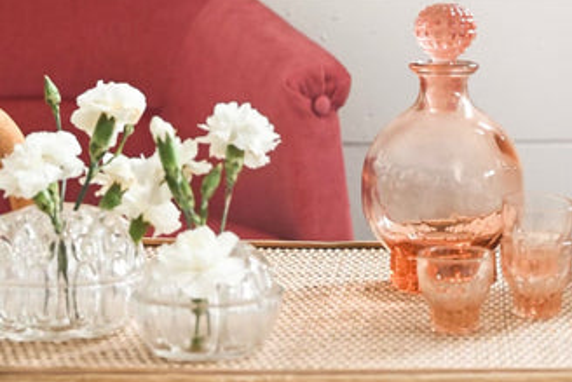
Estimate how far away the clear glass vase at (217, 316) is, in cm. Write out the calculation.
Opposite edges: (133, 303), (281, 303)
Physical size ≈ 9.9 cm
Size in the image = 281 - 133 = 148 px
Focal length ≈ 2560 px
Depth = focal length × physical size / size in the image = 2560 × 9.9 / 148 = 171.2 cm
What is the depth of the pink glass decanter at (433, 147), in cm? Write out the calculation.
Opposite edges: (420, 12), (495, 249)
Physical size ≈ 18.3 cm
Size in the image = √((495 - 420)² + (249 - 12)²) = 249 px
Depth = focal length × physical size / size in the image = 2560 × 18.3 / 249 = 188.1 cm
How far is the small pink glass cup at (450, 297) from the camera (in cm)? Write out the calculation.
Opposite edges: (455, 248), (456, 337)
Physical size ≈ 6.2 cm
Size in the image = √((456 - 455)² + (337 - 248)²) = 89 px
Depth = focal length × physical size / size in the image = 2560 × 6.2 / 89 = 178.3 cm
